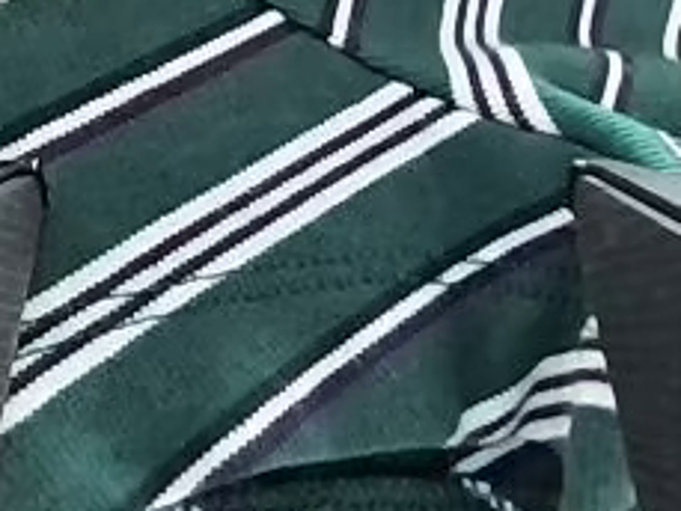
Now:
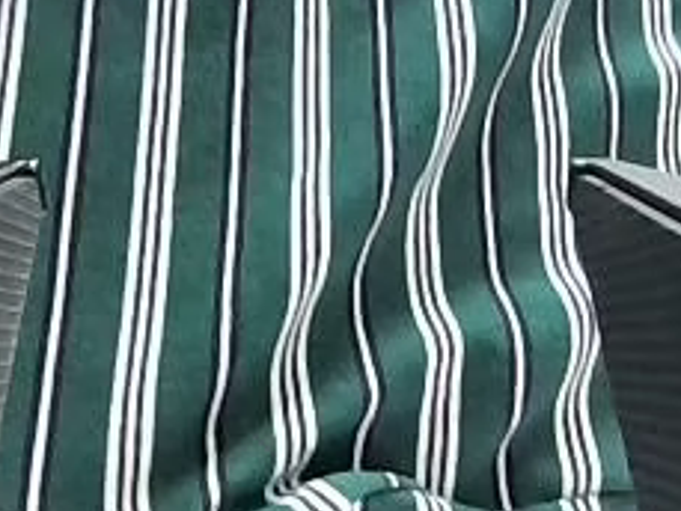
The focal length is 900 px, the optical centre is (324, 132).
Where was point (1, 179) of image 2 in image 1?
on the gripper
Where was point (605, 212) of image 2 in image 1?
on the gripper
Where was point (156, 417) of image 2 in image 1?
out of view
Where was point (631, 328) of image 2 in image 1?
on the gripper
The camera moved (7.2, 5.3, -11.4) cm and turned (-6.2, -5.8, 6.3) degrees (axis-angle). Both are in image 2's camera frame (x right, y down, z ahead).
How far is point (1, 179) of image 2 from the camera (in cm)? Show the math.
In image 1: it moves with the camera, so can't triangulate
Estimated depth ≈ 9.4 cm
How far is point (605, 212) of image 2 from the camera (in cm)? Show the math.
In image 1: it moves with the camera, so can't triangulate
Estimated depth ≈ 9.3 cm
